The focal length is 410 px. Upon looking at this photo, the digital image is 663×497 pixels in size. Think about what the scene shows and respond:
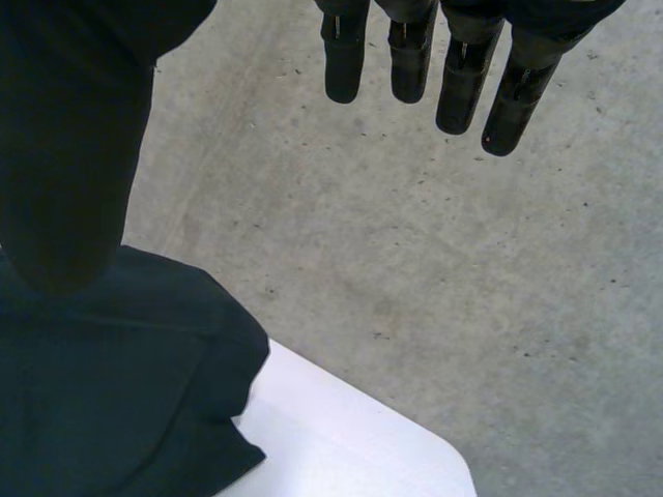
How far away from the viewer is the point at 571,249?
0.65 m

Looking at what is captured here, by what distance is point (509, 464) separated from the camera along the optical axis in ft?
2.39

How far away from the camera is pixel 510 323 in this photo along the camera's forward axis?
27.01 inches

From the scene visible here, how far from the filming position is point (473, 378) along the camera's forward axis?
2.330ft

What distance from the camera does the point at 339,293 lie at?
716mm

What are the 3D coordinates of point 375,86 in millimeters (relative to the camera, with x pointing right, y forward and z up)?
(76, 651, 254)

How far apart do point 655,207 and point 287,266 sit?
0.59 metres

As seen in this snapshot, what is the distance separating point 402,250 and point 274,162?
263 mm

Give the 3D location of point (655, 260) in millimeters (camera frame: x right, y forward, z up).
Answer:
(517, 638, -24)

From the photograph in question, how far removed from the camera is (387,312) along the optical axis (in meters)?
0.71

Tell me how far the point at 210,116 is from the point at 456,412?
674 millimetres

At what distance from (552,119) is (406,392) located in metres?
0.51

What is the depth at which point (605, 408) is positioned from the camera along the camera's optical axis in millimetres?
688

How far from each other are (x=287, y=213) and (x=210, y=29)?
329 millimetres

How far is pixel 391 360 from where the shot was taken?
0.72 m

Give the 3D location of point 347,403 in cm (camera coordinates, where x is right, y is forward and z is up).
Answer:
(3.3, 67.6, -26.3)

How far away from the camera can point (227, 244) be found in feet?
2.39

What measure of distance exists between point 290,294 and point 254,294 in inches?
2.63
